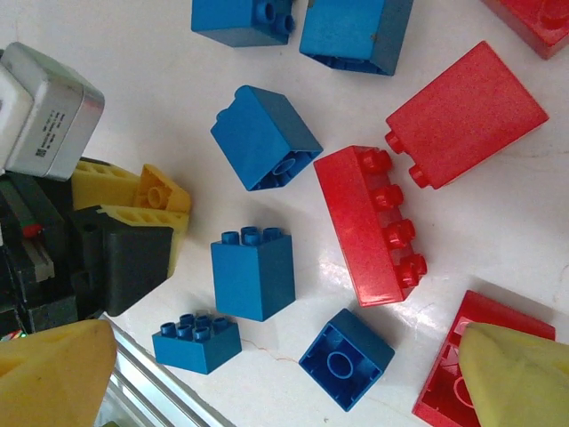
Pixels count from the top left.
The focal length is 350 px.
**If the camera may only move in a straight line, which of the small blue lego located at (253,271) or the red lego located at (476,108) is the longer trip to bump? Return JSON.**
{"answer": "the small blue lego"}

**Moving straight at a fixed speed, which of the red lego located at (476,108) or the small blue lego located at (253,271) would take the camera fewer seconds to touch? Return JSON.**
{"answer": "the red lego"}

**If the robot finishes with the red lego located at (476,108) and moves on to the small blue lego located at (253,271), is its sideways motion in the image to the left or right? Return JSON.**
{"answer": "left"}

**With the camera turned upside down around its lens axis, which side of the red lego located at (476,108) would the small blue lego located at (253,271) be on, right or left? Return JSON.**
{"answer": "right"}

